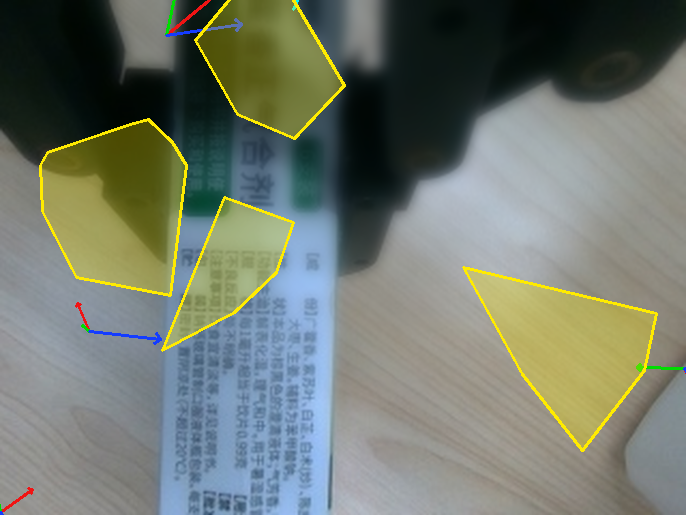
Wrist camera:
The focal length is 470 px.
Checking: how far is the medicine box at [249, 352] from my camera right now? 8.2 cm.
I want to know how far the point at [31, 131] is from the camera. 6.4 cm.
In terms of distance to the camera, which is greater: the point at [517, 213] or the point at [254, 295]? The point at [517, 213].
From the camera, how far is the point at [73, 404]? 16.6 cm.
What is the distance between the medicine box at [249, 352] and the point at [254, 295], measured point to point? 1.0 cm.
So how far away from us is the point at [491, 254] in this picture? 18.0 cm.
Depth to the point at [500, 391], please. 17.7 cm.
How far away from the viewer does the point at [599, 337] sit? 18.1 cm.
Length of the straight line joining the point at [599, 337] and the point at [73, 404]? 19.8 cm.
